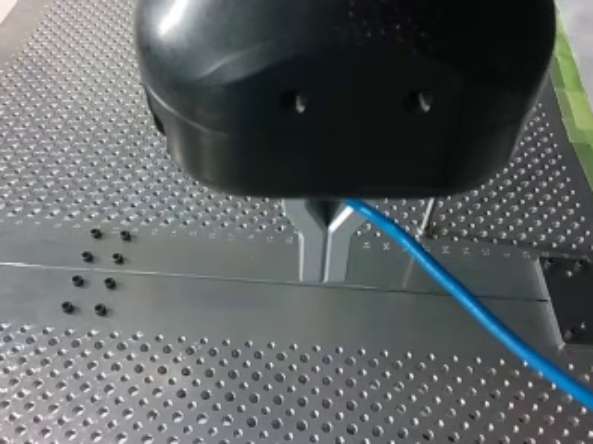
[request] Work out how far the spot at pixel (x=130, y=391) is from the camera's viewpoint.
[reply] About 18.2 in
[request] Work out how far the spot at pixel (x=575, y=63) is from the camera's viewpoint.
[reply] About 32.3 in
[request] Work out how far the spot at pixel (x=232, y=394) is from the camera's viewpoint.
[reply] About 18.3 in
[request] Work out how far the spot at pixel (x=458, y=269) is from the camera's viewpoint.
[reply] About 22.1 in
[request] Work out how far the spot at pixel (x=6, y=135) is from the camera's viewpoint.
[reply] About 26.3 in
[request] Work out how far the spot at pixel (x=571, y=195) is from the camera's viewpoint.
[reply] About 25.1 in
